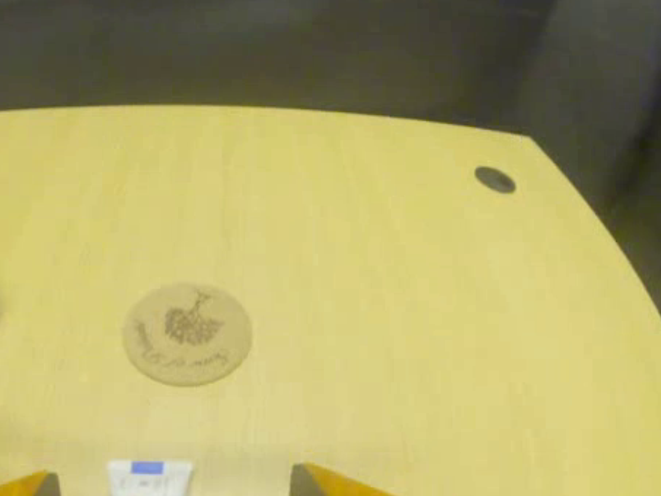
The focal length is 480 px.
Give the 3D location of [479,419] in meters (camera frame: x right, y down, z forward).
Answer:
(0.112, 0.129, 0.298)

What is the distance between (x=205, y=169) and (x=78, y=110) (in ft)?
0.919

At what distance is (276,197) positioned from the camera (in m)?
0.460

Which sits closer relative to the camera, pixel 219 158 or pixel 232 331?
pixel 232 331

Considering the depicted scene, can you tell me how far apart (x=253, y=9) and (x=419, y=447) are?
57.3 centimetres

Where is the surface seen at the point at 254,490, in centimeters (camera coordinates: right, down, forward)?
(-3.3, 15.5, 23.0)

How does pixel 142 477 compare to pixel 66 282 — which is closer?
pixel 142 477

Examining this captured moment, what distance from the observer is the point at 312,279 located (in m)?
0.376

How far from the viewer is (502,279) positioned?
0.416m

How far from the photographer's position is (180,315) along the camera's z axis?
314 millimetres

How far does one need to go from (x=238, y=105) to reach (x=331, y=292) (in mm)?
397

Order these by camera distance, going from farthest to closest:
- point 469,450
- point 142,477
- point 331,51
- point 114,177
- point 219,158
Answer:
point 331,51
point 219,158
point 114,177
point 469,450
point 142,477

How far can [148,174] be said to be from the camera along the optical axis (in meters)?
0.465

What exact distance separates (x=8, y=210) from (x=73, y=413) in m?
0.270

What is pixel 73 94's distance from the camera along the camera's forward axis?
58.8 centimetres

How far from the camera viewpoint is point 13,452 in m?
0.204

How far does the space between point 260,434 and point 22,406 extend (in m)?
0.153

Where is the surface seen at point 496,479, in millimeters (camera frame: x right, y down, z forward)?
(124, 164, 263)

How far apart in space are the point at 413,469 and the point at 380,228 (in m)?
0.252

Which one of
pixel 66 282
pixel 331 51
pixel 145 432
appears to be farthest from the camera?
pixel 331 51

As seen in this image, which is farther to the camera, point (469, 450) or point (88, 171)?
point (88, 171)

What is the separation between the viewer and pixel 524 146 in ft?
2.187

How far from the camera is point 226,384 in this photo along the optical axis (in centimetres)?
28.3
